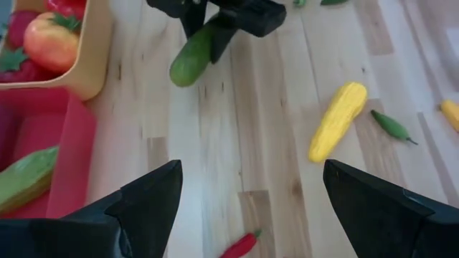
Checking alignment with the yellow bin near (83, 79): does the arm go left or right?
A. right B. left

B. left

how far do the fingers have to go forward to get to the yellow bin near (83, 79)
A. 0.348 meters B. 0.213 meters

B. 0.213 meters

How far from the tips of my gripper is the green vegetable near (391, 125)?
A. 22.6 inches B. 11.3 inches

B. 11.3 inches

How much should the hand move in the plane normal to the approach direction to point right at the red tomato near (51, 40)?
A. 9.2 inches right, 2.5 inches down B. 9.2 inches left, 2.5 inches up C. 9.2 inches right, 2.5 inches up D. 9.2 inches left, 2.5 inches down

B. 9.2 inches left, 2.5 inches up

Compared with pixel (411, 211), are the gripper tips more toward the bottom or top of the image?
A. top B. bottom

A. top

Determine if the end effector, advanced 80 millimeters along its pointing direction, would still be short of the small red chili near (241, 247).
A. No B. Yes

B. Yes

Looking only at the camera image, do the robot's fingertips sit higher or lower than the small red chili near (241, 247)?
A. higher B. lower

A. higher

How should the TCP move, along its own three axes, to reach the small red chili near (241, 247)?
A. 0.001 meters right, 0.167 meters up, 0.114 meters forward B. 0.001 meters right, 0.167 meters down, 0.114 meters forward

B. 0.001 meters right, 0.167 meters down, 0.114 meters forward

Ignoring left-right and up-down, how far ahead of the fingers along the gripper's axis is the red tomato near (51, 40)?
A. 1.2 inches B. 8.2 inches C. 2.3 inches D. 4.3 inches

B. 8.2 inches

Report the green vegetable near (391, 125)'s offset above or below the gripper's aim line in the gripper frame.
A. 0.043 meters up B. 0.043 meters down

B. 0.043 meters down

